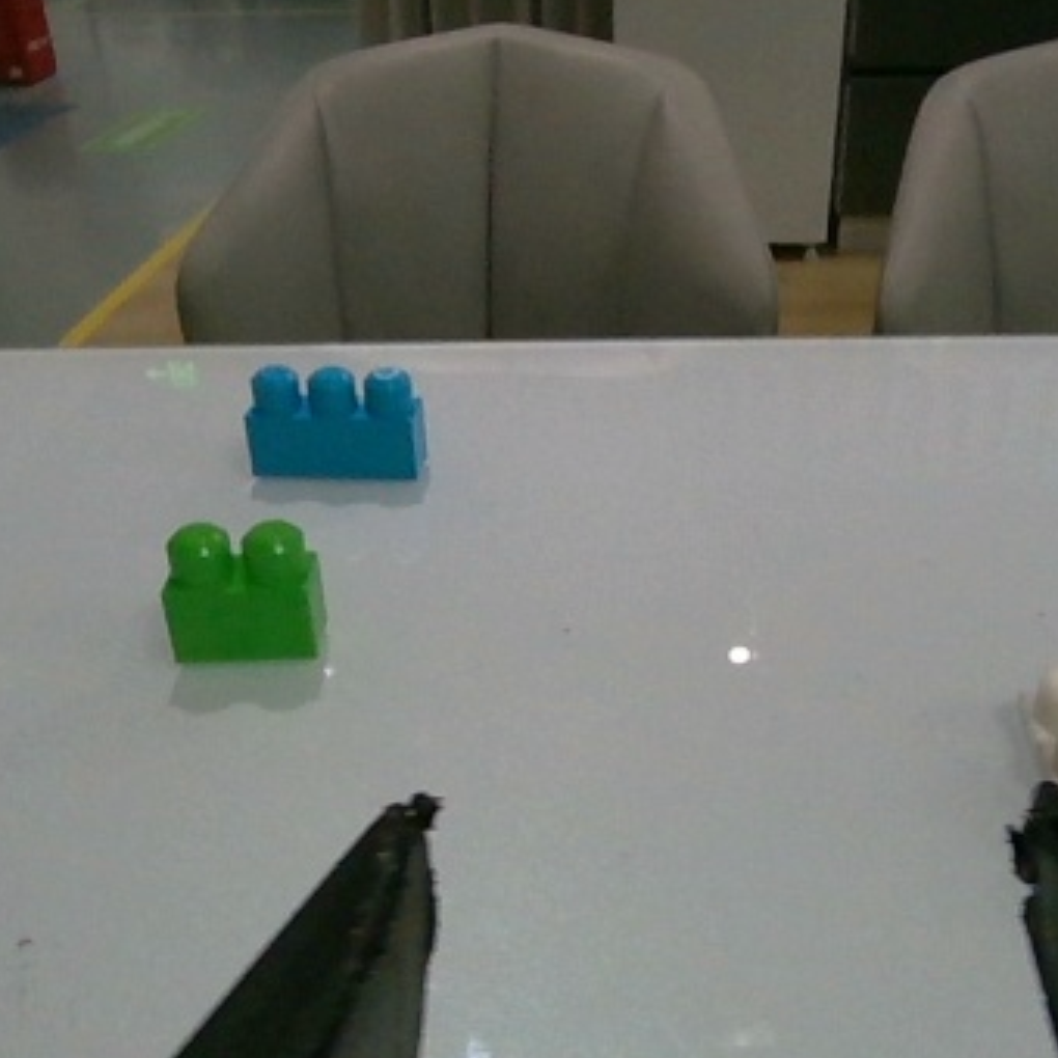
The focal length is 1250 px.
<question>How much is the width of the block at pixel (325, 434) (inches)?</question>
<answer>approximately 2.5 in</answer>
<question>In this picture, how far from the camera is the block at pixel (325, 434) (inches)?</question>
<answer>approximately 27.1 in</answer>
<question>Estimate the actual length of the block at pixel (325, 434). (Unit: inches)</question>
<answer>approximately 3.8 in</answer>
